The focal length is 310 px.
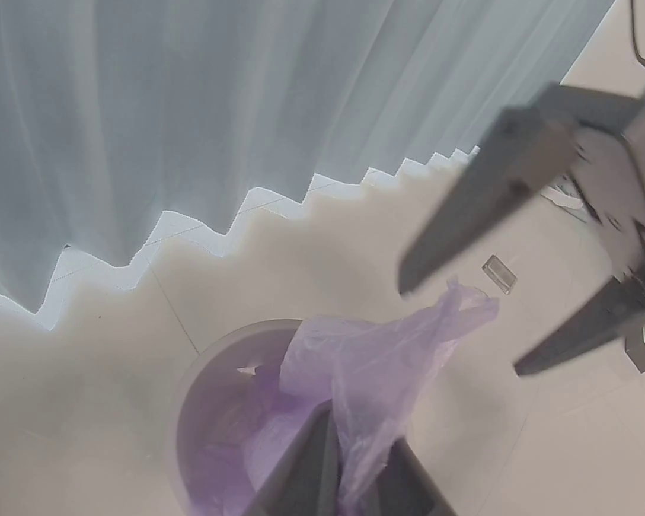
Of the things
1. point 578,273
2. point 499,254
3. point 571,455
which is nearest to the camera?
point 571,455

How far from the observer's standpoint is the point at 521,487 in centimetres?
48.4

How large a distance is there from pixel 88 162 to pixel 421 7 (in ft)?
2.046

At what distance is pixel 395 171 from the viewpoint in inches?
37.09

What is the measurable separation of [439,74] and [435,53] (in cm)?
8.1

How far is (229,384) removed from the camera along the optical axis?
296 mm

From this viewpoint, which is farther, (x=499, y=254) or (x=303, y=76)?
(x=499, y=254)

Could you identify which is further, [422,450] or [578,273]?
[578,273]

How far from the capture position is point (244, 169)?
520mm

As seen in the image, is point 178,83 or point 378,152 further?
point 378,152

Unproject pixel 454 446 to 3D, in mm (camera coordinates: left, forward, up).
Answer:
(-247, 505, -365)

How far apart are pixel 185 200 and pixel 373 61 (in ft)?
1.565

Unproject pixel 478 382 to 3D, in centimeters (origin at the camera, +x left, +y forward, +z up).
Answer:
(-34.7, 61.5, -28.3)

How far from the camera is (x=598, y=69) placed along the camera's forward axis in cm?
121.5

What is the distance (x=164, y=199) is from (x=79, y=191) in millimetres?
200

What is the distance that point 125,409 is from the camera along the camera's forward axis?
0.390 m

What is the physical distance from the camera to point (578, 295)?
0.985m

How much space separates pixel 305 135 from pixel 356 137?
0.174 m

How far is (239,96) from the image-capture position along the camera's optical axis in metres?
0.388

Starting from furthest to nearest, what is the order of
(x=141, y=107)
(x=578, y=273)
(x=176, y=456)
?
(x=578, y=273) → (x=141, y=107) → (x=176, y=456)

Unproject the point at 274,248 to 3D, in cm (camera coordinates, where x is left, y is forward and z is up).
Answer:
(10.4, 66.6, 2.0)

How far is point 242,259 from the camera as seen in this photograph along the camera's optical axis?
624 mm

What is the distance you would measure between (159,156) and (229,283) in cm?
26.5
